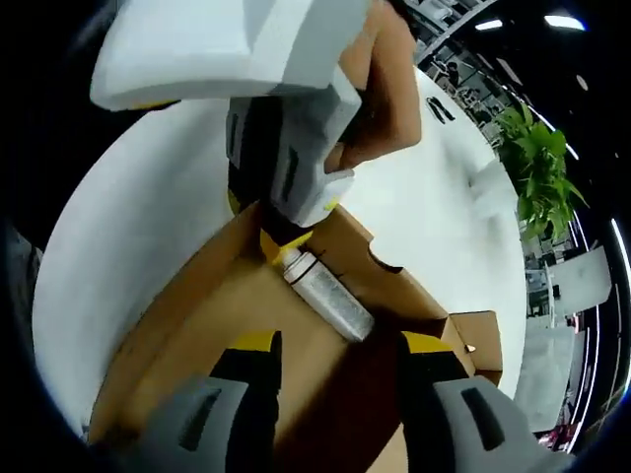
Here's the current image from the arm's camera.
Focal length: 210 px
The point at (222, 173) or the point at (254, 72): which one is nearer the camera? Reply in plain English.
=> Closer: the point at (254, 72)
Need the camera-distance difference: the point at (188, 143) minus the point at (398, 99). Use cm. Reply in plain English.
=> It's 11.1 cm deeper.
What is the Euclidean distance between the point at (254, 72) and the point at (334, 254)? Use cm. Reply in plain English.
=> It comes to 13.3 cm.
